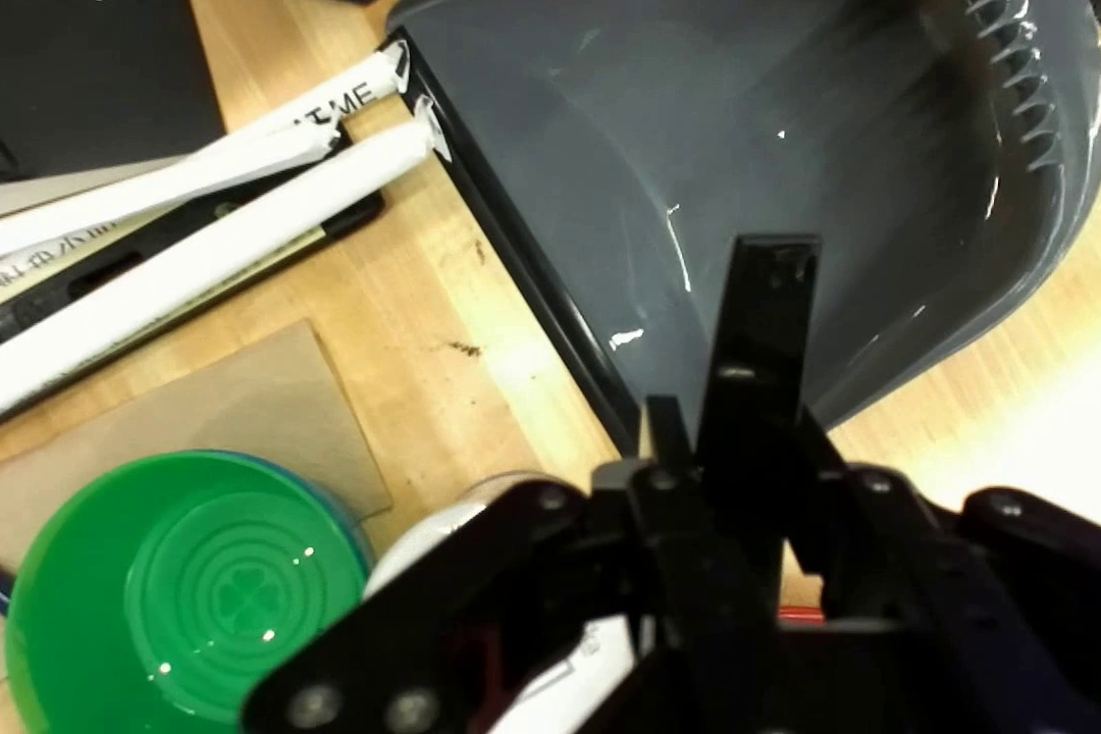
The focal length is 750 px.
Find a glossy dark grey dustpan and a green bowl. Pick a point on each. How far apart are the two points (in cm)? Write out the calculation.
Glossy dark grey dustpan: at (668, 125), depth ≈ 29.7 cm
Green bowl: at (197, 564), depth ≈ 28.5 cm
Difference in the image plane ≈ 24.9 cm
Depth difference = 29.7 − 28.5 = 1.2 cm
Straight-line distance = √(difference in the image plane² + depth difference²) = √(24.9² + 1.2²) = 24.9 cm
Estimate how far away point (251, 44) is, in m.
0.310
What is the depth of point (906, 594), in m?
0.093
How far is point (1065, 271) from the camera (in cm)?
30.3
